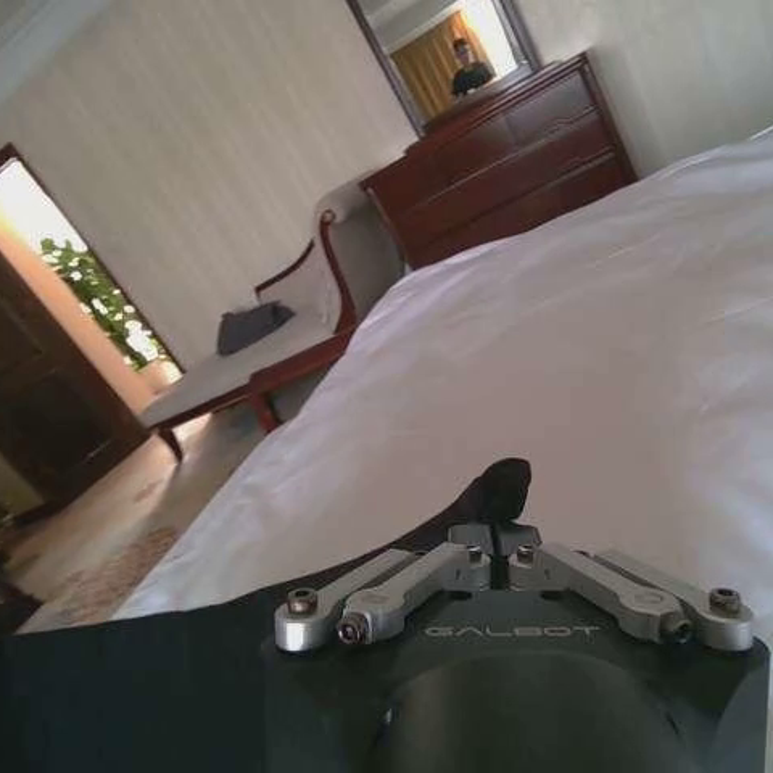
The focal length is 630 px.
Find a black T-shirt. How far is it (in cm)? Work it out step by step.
Pixel: (472, 76)
Opposite edges: (452, 86), (489, 68)
Apparent span = √((489 - 452)² + (86 - 68)²) = 41 px
Actual span ≈ 19.0 cm
Distance = focal length · actual span / apparent span = 630 · 19.0 / 41 = 292.0 cm
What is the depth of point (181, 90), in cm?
338.8
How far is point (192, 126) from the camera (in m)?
3.471
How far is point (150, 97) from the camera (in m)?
3.444
